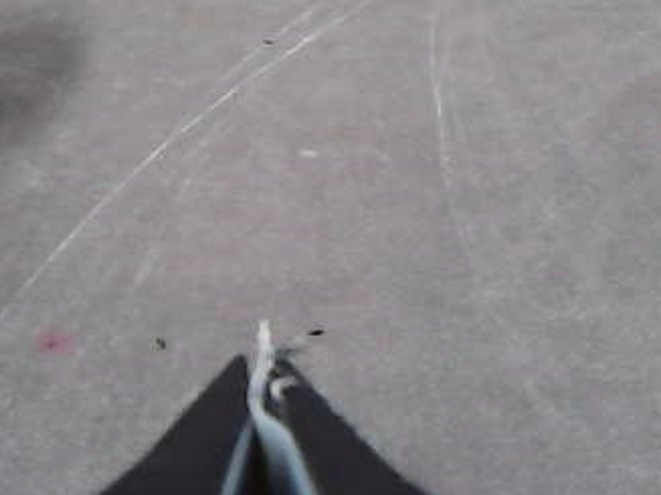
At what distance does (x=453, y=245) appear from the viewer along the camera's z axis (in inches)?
14.01

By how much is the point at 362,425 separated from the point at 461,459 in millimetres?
30

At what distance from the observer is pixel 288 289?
33.1cm

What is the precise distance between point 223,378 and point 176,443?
2.0 centimetres

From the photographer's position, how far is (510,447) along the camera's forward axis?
0.906 ft

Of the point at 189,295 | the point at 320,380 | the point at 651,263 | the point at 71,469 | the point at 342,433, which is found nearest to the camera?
the point at 342,433

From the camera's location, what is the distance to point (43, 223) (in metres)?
0.357

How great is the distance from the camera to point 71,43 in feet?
1.622

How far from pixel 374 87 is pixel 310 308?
0.584 ft

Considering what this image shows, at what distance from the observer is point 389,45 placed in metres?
0.507

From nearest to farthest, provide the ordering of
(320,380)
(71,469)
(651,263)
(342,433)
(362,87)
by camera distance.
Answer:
1. (342,433)
2. (71,469)
3. (320,380)
4. (651,263)
5. (362,87)

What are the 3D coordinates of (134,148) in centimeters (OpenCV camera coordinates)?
(-8.9, -4.5, 40.7)

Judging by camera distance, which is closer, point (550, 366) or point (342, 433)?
point (342, 433)

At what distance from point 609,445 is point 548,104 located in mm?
220

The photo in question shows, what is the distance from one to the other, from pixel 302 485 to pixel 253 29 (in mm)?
453

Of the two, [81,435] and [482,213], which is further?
[482,213]

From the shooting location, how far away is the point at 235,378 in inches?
4.68

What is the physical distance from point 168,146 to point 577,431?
0.219m

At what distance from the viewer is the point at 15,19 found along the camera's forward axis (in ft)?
1.707

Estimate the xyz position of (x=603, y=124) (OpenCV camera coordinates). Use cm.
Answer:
(12.8, -5.9, 44.0)

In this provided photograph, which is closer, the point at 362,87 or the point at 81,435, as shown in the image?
the point at 81,435

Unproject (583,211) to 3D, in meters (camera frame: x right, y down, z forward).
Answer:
(0.102, -0.015, 0.379)

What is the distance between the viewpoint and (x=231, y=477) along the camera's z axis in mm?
97
